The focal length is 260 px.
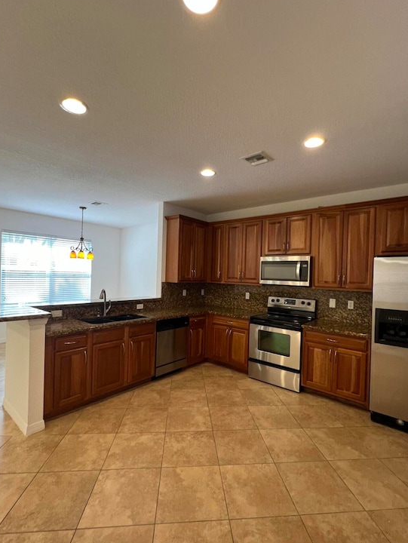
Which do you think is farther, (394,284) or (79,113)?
(394,284)

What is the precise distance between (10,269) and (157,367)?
3950mm

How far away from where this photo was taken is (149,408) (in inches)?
113

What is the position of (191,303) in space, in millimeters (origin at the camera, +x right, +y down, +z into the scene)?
(-223, 615, 4904)

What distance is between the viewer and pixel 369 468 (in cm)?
199

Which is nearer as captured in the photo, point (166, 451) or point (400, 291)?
point (166, 451)

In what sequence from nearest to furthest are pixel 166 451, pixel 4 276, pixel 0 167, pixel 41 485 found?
pixel 41 485, pixel 166 451, pixel 0 167, pixel 4 276

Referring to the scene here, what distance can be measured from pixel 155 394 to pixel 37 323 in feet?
5.36

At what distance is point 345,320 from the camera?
351cm

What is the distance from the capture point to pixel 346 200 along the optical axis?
141 inches

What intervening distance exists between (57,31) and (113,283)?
6.29 m

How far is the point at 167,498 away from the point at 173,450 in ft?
1.55

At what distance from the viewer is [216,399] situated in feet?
10.2

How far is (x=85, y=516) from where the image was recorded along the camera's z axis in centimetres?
156

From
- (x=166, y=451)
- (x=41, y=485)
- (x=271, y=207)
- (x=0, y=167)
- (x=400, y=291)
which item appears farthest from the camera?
(x=271, y=207)

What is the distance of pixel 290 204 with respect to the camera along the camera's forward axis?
4134mm

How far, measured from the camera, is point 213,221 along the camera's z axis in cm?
510

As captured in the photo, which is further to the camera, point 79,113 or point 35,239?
point 35,239

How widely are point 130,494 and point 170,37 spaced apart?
107 inches

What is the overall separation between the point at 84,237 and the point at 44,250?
37.0 inches

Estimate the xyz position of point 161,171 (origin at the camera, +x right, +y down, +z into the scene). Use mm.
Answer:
(-482, -1144, 3021)

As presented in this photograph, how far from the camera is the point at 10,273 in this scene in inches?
210

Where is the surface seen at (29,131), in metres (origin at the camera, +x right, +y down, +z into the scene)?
(-1.48, -1.19, 2.27)
